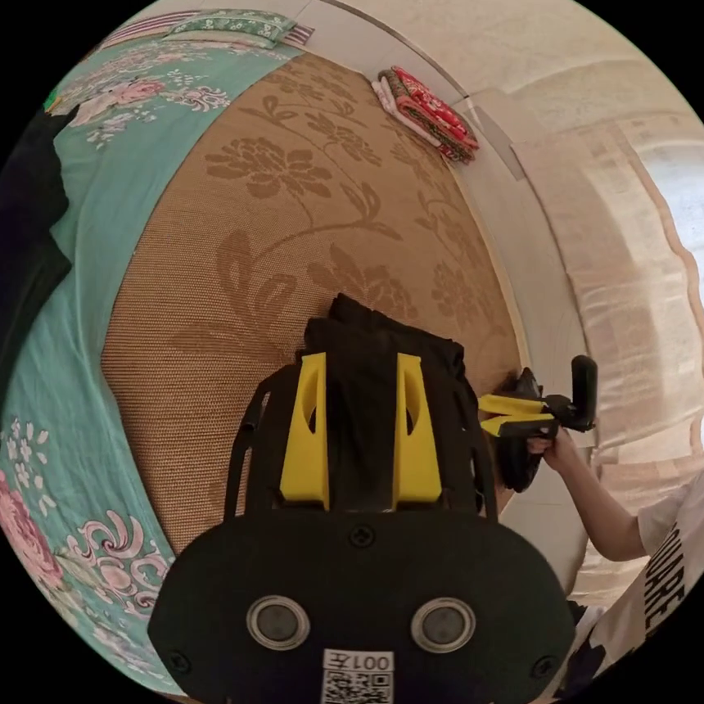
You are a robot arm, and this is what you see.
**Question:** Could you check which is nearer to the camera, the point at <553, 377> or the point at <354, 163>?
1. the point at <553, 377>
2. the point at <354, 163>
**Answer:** 2

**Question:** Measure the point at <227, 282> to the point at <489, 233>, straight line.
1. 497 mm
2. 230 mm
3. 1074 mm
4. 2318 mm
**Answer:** 3

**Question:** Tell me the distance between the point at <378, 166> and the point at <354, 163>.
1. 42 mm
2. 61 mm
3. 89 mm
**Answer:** 3

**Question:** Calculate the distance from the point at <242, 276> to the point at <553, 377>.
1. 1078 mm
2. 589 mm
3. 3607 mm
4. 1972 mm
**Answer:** 1

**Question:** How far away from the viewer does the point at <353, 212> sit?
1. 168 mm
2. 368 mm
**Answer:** 2

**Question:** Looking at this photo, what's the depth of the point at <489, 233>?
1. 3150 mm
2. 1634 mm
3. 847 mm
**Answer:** 3

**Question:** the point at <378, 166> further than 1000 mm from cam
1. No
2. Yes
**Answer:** 1

